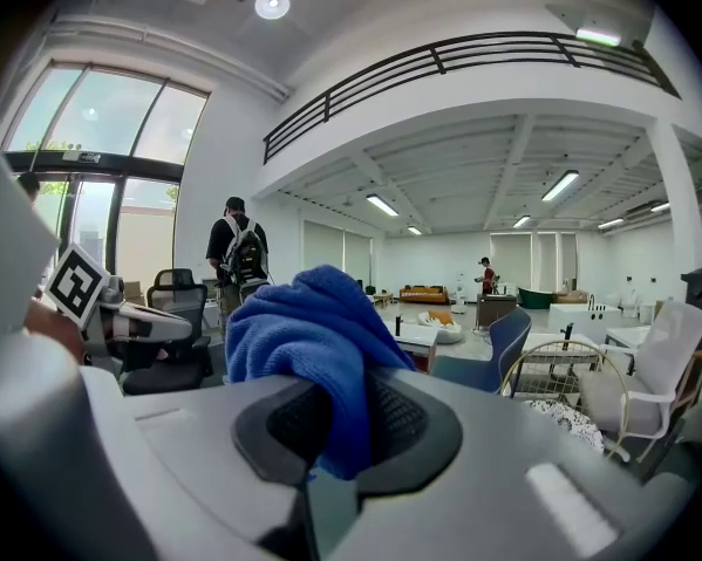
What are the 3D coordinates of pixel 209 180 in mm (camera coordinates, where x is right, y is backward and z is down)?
(-2226, -2123, -1544)

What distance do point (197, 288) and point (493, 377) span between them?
211.7 cm

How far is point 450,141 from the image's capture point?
1636 millimetres

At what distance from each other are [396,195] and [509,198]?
8.418 feet

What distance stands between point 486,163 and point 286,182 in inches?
116.94

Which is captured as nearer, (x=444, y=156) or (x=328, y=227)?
(x=444, y=156)

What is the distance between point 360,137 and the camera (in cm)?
147.3

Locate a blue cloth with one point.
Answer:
(309, 333)

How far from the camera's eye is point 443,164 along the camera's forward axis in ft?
7.11

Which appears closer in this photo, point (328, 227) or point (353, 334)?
point (353, 334)

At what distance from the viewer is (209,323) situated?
1746mm

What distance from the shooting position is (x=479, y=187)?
2.69 meters

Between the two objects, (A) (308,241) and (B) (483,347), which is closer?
(B) (483,347)

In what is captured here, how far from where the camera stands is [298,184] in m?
2.94

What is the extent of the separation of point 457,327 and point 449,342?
0.39 m

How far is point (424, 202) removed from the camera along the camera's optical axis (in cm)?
367.3

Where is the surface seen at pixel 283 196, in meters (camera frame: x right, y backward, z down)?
(-1.377, -3.253, -1.698)

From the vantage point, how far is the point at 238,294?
1.34 meters
